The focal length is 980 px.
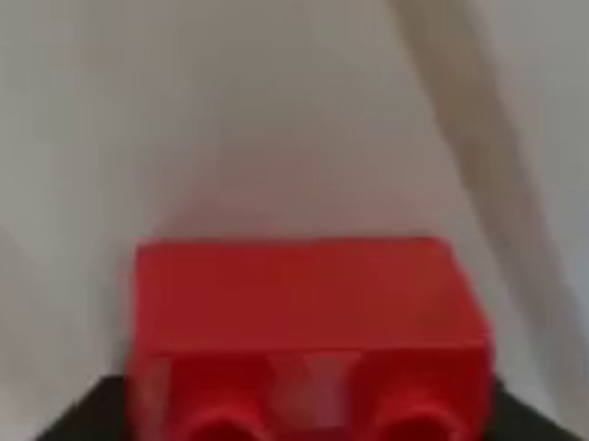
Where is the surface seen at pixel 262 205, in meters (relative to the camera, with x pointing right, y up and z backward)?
(-0.003, 0.001, -0.094)

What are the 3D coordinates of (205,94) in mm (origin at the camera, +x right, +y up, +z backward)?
(-8, 11, -87)

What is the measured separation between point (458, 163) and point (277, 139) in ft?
0.057

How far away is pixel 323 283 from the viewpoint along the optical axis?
3.57 inches

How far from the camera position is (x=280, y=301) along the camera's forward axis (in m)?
0.088

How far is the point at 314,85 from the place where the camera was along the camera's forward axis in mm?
88

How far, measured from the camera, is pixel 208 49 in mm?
85

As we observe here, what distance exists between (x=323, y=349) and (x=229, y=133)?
22 millimetres

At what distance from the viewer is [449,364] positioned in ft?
0.278

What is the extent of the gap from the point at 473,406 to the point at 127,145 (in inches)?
1.51

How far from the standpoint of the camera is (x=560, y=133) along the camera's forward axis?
0.311ft

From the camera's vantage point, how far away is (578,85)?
0.093m

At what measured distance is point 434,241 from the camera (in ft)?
0.321

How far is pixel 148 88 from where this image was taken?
0.086 meters

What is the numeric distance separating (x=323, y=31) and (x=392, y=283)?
0.078 ft

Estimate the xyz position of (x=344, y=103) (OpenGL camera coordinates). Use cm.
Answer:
(0.4, 1.0, -8.9)
